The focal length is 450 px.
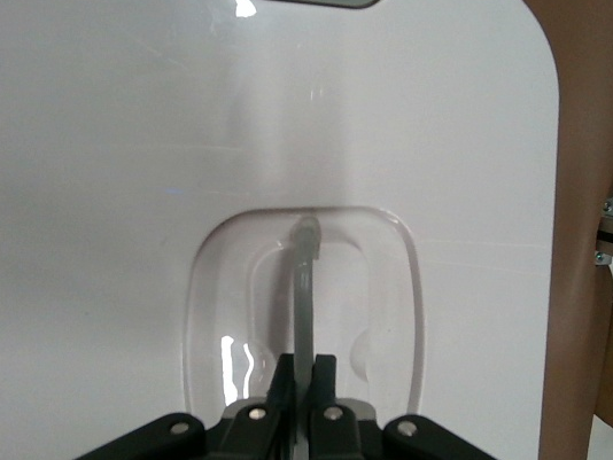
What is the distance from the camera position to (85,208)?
157 mm

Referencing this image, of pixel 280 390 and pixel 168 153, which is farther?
pixel 168 153

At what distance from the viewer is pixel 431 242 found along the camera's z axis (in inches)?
7.01

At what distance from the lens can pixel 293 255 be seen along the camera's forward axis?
16.8cm

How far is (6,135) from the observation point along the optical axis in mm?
151

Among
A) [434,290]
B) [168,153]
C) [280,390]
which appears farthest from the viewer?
[434,290]

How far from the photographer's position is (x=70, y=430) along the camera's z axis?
175 millimetres

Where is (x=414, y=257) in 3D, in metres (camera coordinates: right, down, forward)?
(0.044, 0.011, 0.178)

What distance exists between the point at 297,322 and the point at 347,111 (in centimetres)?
8.0

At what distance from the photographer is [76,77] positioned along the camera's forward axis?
0.150 meters

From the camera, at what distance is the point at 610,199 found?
0.478 meters

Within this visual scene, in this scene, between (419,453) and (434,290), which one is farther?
(434,290)

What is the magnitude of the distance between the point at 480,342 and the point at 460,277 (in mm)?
32

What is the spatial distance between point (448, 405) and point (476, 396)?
0.046ft

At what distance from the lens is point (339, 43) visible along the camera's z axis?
0.167 meters

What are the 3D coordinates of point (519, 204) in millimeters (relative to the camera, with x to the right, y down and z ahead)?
(90, -11, 182)

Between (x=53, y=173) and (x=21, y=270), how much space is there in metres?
0.036

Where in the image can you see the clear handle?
(303, 281)
